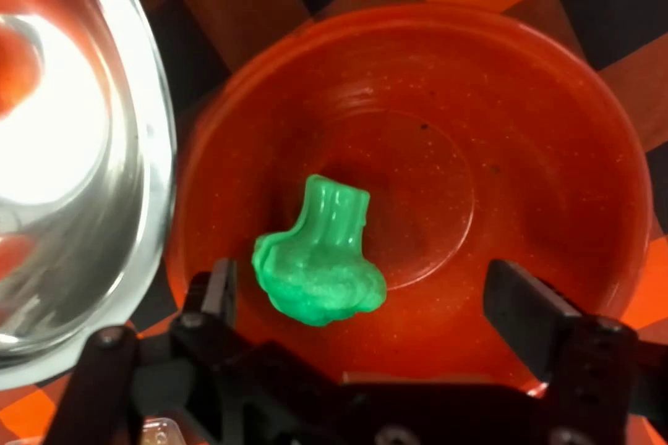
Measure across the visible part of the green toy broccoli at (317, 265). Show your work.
Actual span ~ 5.3 cm
Edge pixels: (304, 195), (328, 323)
Span in pixels = sqrt((328 - 304)**2 + (323 - 195)**2) = 130 px
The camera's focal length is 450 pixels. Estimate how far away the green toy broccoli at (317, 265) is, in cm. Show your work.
Distance = focal length * actual span / span in pixels = 450 * 5.3 / 130 = 18.3 cm
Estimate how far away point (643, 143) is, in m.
0.18
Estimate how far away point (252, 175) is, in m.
0.19
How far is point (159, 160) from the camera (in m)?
0.13
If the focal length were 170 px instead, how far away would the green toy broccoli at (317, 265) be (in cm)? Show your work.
Distance = focal length * actual span / span in pixels = 170 * 5.3 / 130 = 6.9 cm
